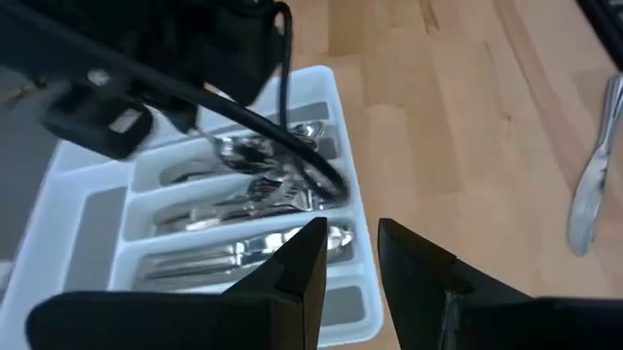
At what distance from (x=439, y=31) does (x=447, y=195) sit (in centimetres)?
25.1

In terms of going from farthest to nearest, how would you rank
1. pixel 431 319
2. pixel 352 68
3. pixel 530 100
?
pixel 352 68
pixel 530 100
pixel 431 319

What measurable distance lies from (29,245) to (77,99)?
30.3 cm

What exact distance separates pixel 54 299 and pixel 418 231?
0.311m

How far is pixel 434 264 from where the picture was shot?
0.070 m

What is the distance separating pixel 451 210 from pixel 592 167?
0.140 m

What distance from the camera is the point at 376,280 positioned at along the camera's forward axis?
11.39 inches

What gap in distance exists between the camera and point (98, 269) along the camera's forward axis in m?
0.370

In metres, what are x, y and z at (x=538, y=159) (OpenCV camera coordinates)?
(0.231, -0.019, 0.321)

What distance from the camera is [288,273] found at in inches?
2.59

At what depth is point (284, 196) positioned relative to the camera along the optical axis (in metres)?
0.337

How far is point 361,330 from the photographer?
0.280 m

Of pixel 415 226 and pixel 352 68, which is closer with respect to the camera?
pixel 415 226

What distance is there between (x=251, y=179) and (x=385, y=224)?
0.917 feet

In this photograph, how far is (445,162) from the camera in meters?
0.341

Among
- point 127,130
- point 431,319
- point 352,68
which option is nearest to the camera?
point 431,319

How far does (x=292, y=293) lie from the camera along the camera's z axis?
0.058 m

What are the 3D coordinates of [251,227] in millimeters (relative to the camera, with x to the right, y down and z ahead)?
(-66, 52, 330)

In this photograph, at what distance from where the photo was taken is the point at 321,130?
14.57 inches

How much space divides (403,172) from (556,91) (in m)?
0.198

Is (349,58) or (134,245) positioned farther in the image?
(349,58)

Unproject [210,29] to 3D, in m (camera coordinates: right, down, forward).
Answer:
(-0.063, -0.090, 0.189)

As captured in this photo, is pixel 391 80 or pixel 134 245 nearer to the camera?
pixel 134 245
